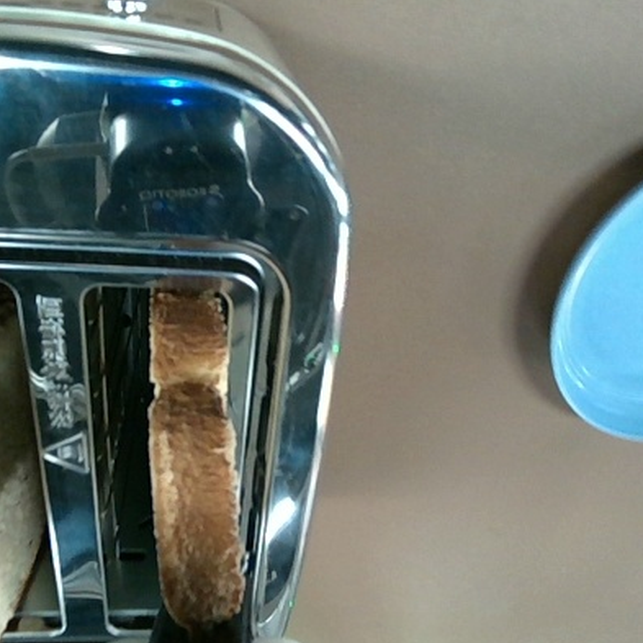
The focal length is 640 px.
**The toast slice at x=195, y=480: how wide?**
Measured across, the toast slice at x=195, y=480 comes to 18mm.

**Please report the distance between the lens and the toast slice at x=195, y=480.**
From where the picture was taken, the toast slice at x=195, y=480 is about 128mm away.

**How long do you think the toast slice at x=195, y=480 is?**
From one end to the other, the toast slice at x=195, y=480 is roughly 79mm.

**How far back from the lens is the toaster at x=33, y=72?**
The estimated depth of the toaster at x=33, y=72 from the camera is 126mm.

